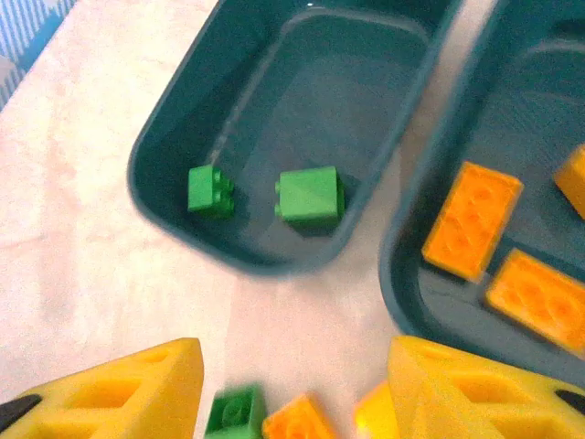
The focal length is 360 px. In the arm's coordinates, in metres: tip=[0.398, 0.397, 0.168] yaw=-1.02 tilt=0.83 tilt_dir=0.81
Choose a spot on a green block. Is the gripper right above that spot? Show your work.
Green block: at (312, 201)
Spot straight below the gripper: (357, 348)
Gap right in the image ≈ -0.019 m
Gap up in the image ≈ 0.091 m
Image right, in the arm's axes = (cos(yaw), sin(yaw)) = (cos(-1.02), sin(-1.02)) = (0.523, -0.852)
Image up, in the arm's axes = (-sin(yaw), cos(yaw)) = (0.852, 0.523)
Move = gap right · image right + gap up · image up = -0.019 · (0.523, -0.852) + 0.091 · (0.852, 0.523) = (0.068, 0.064) m
Target = tip + move = (0.398, 0.397) + (0.068, 0.064) = (0.466, 0.461) m
Length of the move = √(0.068² + 0.064²) = 0.093 m
Lined up (within 0.02 m)? 0.093 ≥ 0.02, so no
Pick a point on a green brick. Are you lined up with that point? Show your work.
Green brick: at (239, 409)
Spot straight below the gripper: (357, 348)
Gap right in the image ≈ -0.078 m
Gap up in the image ≈ -0.037 m
Image right, in the arm's axes = (cos(yaw), sin(yaw)) = (cos(-1.02), sin(-1.02)) = (0.523, -0.852)
Image up, in the arm's axes = (-sin(yaw), cos(yaw)) = (0.852, 0.523)
Move = gap right · image right + gap up · image up = -0.078 · (0.523, -0.852) + (-0.037) · (0.852, 0.523) = (-0.072, 0.047) m
Target = tip + move = (0.398, 0.397) + (-0.072, 0.047) = (0.326, 0.444) m
Length of the move = √((-0.072)² + 0.047²) = 0.086 m
Lined up (within 0.02 m)? 0.086 ≥ 0.02, so no
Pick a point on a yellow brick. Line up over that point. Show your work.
Yellow brick: at (466, 233)
Spot straight below the gripper: (357, 348)
Gap right in the image ≈ 0.070 m
Gap up in the image ≈ 0.063 m
Image right, in the arm's axes = (cos(yaw), sin(yaw)) = (cos(-1.02), sin(-1.02)) = (0.523, -0.852)
Image up, in the arm's axes = (-sin(yaw), cos(yaw)) = (0.852, 0.523)
Move = gap right · image right + gap up · image up = 0.070 · (0.523, -0.852) + 0.063 · (0.852, 0.523) = (0.090, -0.027) m
Target = tip + move = (0.398, 0.397) + (0.090, -0.027) = (0.488, 0.370) m
Length of the move = √(0.090² + (-0.027)²) = 0.094 m
Already lined up (within 0.02 m)? 0.094 ≥ 0.02, so no
